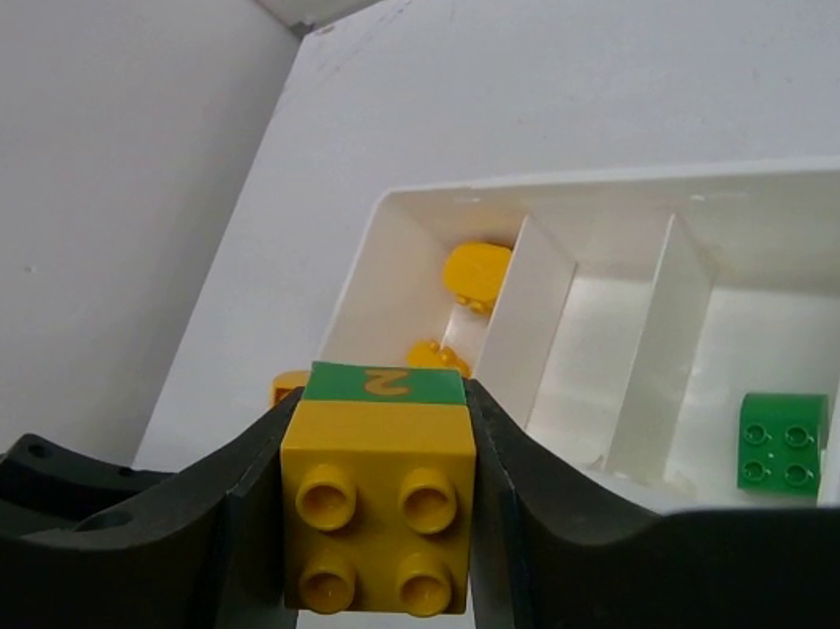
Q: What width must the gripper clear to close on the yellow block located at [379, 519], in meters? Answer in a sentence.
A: For the yellow block located at [379, 519], the width is 0.030 meters.
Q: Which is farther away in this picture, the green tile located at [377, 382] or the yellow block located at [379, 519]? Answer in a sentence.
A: Measured from the camera, the farther of the green tile located at [377, 382] and the yellow block located at [379, 519] is the green tile.
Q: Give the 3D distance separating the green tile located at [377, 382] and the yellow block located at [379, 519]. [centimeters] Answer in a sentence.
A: The straight-line distance between the green tile located at [377, 382] and the yellow block located at [379, 519] is 3.0 centimeters.
